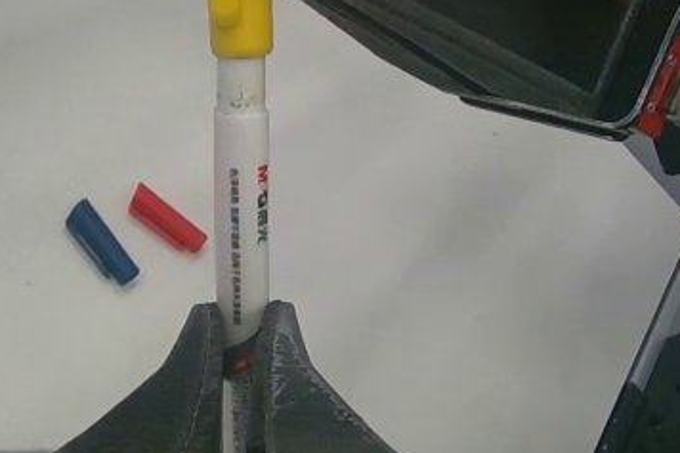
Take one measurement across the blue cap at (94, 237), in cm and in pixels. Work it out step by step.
Actual size ≈ 4.0 cm
Edge pixels: (73, 209), (128, 282)
Size in the image = √((128 − 73)² + (282 − 209)²) = 91 px
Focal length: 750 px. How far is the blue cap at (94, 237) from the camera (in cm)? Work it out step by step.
Depth = focal length × actual size ÷ size in the image = 750 × 4.0 ÷ 91 = 33.0 cm
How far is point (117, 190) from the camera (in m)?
0.35
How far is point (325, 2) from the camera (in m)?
0.14
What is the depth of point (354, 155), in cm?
44.8
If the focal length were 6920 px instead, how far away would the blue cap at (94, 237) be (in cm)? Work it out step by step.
Depth = focal length × actual size ÷ size in the image = 6920 × 4.0 ÷ 91 = 304.2 cm
